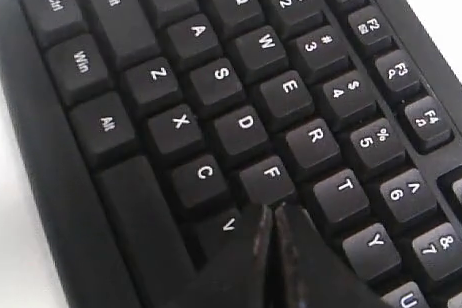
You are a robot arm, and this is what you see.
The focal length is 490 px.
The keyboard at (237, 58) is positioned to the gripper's left.
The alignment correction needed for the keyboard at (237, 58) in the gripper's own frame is 1.1 centimeters left and 3.7 centimeters up.
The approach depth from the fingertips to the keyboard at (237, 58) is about 6.6 centimeters.
